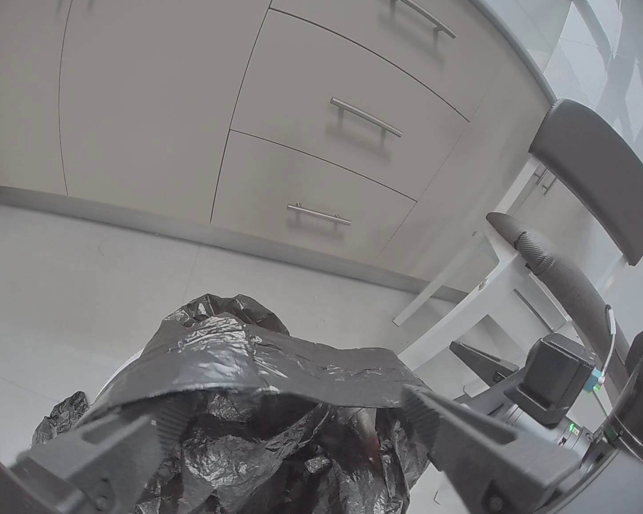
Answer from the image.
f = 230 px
Q: Give the 3D distance separating the spot at x=297, y=326 and the spot at x=361, y=195. No need to be exact. Reply in plain English.
A: The distance is about 34 cm.
Q: Which one is more in the foreground, the spot at x=373, y=94 or the spot at x=361, y=195? Reply in plain English.
A: The spot at x=373, y=94 is nearer.
Q: Do you think the spot at x=297, y=156 or the spot at x=297, y=326 is closer to the camera? Reply in plain English.
A: Pretty sure it's the spot at x=297, y=156.
Q: Estimate the camera's range to the spot at x=284, y=274. No need to be exact. Reply in plain English.
A: The camera is 65 cm from the spot at x=284, y=274.
